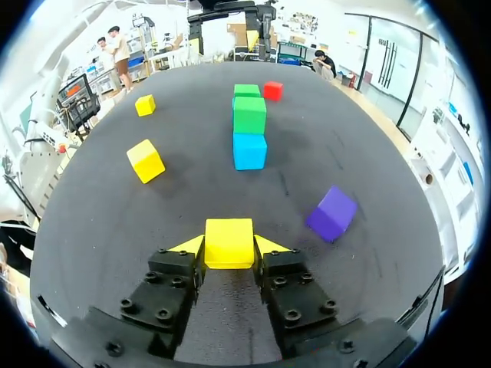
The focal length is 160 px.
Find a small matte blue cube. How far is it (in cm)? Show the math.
Position in the image: (249, 146)
Endpoints: (233, 151), (266, 151)
Apparent span = 266 - 233 = 33 px
Real span ≈ 3.2 cm
Distance from the camera = focal length × real span / apparent span = 160 × 3.2 / 33 = 15.5 cm
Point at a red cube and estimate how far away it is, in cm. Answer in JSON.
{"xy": [273, 88], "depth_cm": 26.3}
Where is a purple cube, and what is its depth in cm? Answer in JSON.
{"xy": [330, 220], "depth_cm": 10.2}
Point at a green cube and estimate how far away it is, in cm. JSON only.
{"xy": [249, 109], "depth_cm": 13.7}
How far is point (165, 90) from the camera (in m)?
0.344
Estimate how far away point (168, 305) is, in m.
0.041
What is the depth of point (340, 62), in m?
3.103
